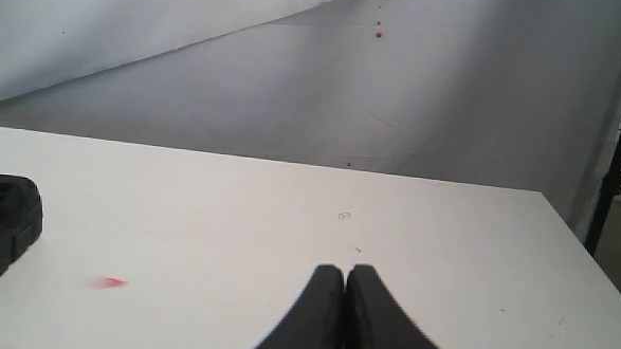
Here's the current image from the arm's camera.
Input: What's the fingertip-to-target distance if the target is the case located at (17, 216)? Roughly is fine. Write numbers in words.
Output: Forty-two centimetres
